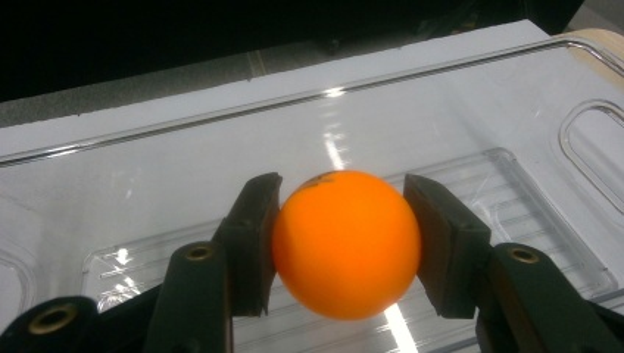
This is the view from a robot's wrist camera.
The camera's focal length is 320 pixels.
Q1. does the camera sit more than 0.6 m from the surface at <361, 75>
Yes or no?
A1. No

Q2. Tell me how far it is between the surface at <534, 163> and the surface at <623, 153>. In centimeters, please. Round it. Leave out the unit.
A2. 6

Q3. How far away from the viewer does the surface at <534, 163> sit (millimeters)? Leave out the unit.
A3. 190

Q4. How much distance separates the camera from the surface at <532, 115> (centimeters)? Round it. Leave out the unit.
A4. 21

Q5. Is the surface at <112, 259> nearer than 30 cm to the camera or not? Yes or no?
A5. Yes

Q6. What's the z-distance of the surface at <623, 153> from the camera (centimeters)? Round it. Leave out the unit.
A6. 19

